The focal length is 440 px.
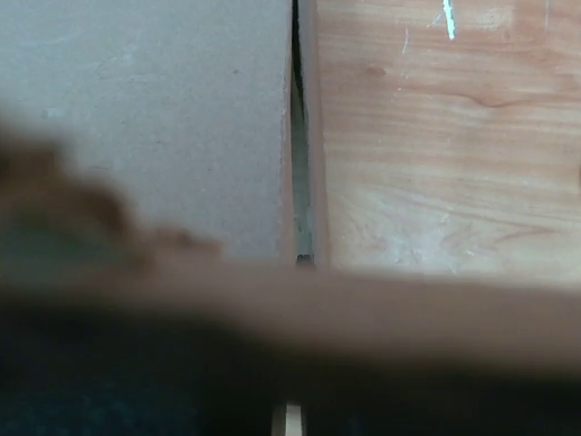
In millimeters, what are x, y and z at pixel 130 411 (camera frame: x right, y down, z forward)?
(-12, 14, 32)

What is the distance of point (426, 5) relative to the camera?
0.23 m

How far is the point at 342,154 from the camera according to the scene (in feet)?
0.74

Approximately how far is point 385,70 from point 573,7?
0.328ft

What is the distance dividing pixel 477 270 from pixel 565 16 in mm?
138

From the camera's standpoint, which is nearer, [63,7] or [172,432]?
[172,432]

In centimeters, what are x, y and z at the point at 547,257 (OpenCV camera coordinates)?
(12.7, 1.9, 21.3)

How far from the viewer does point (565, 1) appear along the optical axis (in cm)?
21.7

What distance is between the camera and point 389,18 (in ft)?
0.74

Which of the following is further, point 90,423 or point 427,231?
point 427,231

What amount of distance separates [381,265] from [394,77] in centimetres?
9.8

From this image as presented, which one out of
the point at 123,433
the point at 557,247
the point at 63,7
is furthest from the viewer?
the point at 557,247

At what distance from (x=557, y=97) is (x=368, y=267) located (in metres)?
0.13

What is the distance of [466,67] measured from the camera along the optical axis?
221 mm

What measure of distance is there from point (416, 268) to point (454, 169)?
54 millimetres

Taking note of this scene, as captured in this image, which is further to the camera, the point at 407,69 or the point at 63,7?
the point at 407,69

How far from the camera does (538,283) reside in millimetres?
213

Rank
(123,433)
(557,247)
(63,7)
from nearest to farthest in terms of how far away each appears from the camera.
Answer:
(123,433), (63,7), (557,247)

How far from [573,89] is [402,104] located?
0.09 metres

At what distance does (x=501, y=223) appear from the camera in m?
0.22

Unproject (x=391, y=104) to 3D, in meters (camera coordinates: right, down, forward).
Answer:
(0.052, -0.059, 0.225)

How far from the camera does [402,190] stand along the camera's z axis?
223 mm

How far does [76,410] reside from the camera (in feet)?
0.10
